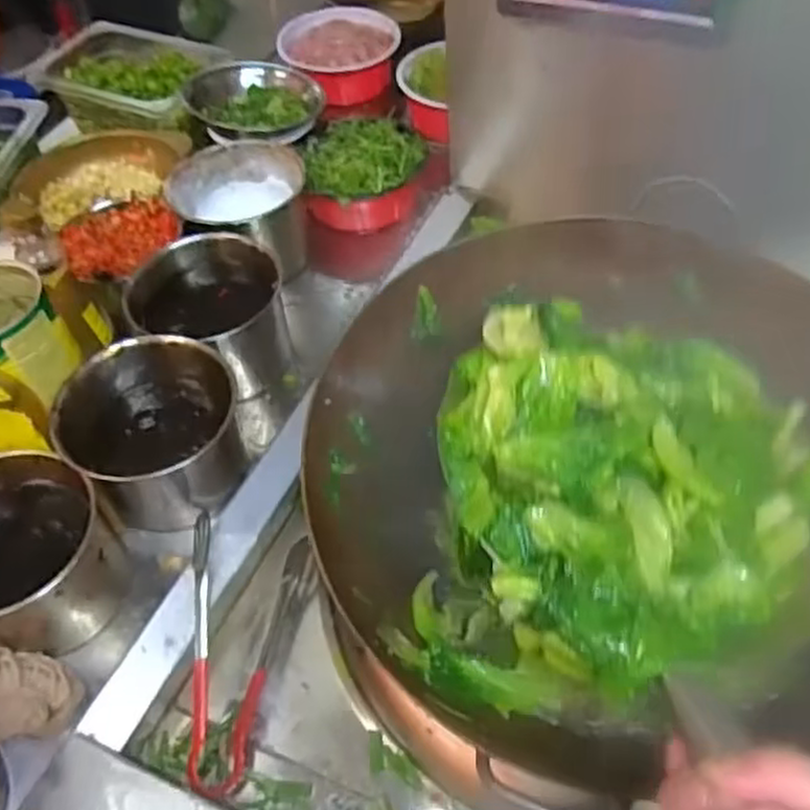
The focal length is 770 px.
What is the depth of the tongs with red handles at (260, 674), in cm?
65.2
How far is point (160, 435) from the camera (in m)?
0.644
